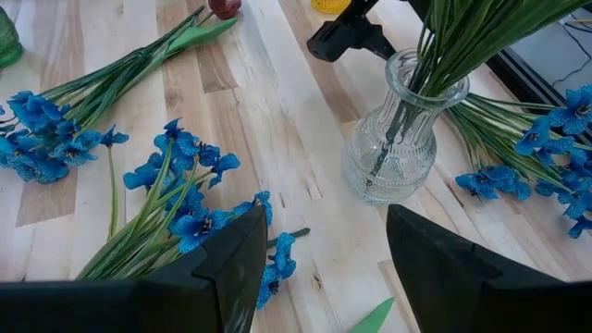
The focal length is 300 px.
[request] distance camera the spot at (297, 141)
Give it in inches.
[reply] 12.4 in
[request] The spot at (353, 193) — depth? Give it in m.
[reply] 0.287 m
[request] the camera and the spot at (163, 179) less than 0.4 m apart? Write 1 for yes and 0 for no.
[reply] 1
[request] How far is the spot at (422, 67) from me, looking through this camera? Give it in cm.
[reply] 16.8 cm
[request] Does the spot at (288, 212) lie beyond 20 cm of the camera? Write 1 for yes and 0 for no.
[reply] 1
